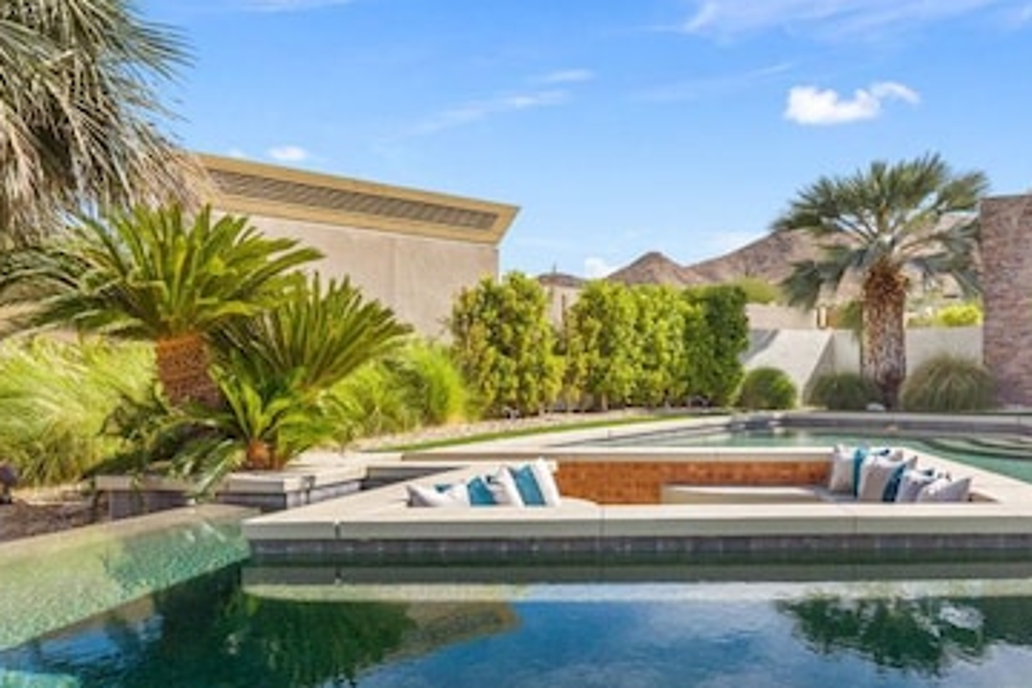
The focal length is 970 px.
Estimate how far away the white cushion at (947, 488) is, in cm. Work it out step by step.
Endpoints: (919, 492), (970, 490)
Physical size ≈ 35.5 cm
Size in the image = √((970 − 919)² + (492 − 490)²) = 51 px
Distance = focal length × physical size / size in the image = 970 × 35.5 / 51 = 675.2 cm
